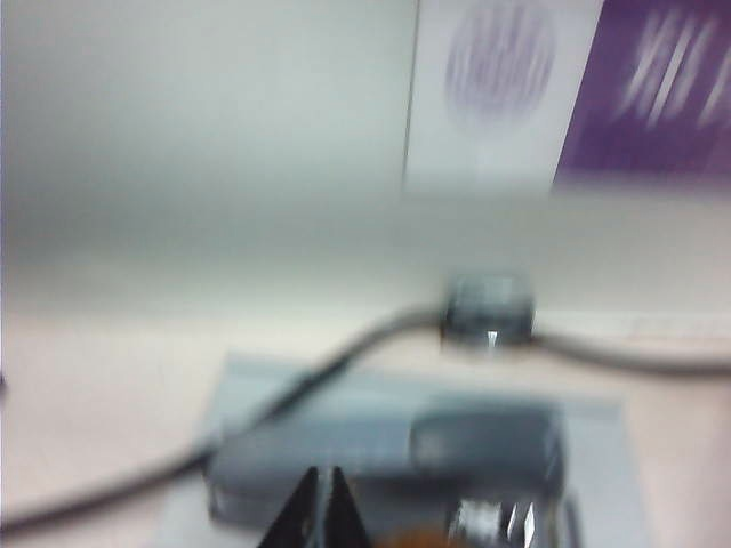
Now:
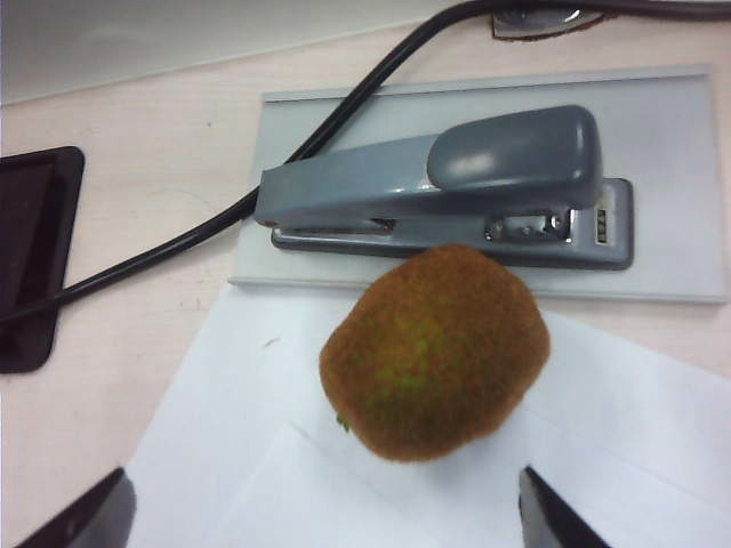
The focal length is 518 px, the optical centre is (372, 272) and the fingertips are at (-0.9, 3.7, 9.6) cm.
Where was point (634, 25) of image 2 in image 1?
[551, 362]
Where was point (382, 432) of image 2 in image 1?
out of view
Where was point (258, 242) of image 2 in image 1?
[186, 509]
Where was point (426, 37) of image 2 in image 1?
[386, 335]
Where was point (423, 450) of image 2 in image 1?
out of view
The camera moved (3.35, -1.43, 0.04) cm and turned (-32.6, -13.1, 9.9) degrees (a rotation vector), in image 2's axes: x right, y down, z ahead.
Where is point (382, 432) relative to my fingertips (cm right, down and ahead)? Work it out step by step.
Same point in image 1: out of view, so can't triangulate
Depth by eye ≈ 13.6 cm
Right of the camera = (x - centre x) * depth / focal length = (382 - 372) * 13.6 / 518 = 0.3 cm
Down from the camera = (y - centre y) * depth / focal length = (432 - 272) * 13.6 / 518 = 4.2 cm
From the fingertips = (right, down, depth) - fingertips = (0.3, 4.2, 13.6) - (-0.9, 3.7, 9.6) = (1.2, 0.5, 4.0) cm
Between the fingers? no
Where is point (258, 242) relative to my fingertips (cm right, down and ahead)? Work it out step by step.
Same point in image 1: (186, 509)
Lens distortion: small
With the camera's turn undone = (186, 509) rotated by (32.6, 13.1, -9.9) degrees = (338, 211)
Parallax in x = 338 - 258 = 80 px
Pixels from centre = 338 - 372 = -34 px
Depth = (focal length * move right - pixels from centre * move ahead) / parallax = (518 * 3.35 - (-34) * 0.04) / 80 = (1735.3 - (-1.36)) / 80 = 1736.66 / 80 = 21.7 cm
Right of the camera = (x - centre x) * depth / focal length = (258 - 372) * 21.7 / 518 = -4.8 cm
Down from the camera = (y - centre y) * depth / focal length = (242 - 272) * 21.7 / 518 = -1.3 cm
From the fingertips = (right, down, depth) - fingertips = (-4.8, -1.3, 21.7) - (-0.9, 3.7, 9.6) = (-3.9, -5.0, 12.1) cm
Between the fingers? no
